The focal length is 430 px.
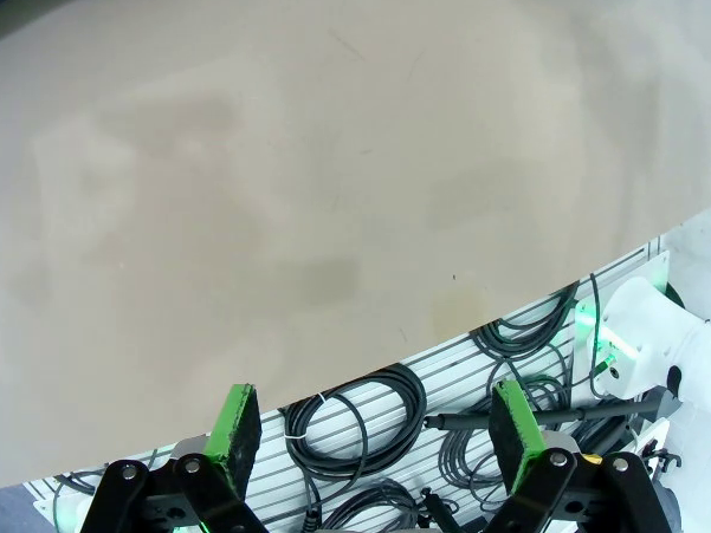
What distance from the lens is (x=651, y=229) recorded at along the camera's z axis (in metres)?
0.360

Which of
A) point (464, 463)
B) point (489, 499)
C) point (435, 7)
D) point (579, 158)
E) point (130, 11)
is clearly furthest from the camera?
point (489, 499)

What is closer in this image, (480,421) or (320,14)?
(320,14)

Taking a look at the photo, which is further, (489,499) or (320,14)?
(489,499)

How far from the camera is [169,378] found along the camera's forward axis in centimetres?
26.8

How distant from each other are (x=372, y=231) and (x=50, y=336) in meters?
0.230

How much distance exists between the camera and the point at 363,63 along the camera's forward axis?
237 millimetres

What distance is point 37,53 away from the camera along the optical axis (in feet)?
0.575

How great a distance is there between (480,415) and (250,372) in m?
0.383

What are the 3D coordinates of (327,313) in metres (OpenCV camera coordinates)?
(-0.019, 0.032, 0.286)

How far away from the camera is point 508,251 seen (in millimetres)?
313

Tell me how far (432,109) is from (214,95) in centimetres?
13.4

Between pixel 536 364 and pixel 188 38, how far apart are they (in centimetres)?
58.2

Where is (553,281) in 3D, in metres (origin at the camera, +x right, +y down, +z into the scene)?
(0.169, 0.013, 0.339)

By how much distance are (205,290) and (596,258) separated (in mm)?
327

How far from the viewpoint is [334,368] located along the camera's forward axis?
302 mm

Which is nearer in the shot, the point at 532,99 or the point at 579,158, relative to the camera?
the point at 532,99

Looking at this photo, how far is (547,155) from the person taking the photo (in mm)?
295

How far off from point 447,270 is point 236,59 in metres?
0.199

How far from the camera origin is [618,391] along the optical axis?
1.891ft

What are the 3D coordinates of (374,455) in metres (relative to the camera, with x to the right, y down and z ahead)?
(0.024, 0.247, 0.522)

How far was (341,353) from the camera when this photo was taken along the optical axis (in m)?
0.300

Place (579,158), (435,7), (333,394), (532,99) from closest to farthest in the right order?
(435,7)
(532,99)
(579,158)
(333,394)
